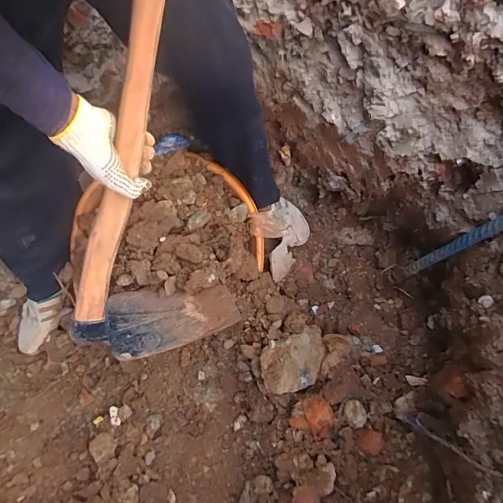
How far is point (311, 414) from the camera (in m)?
0.751
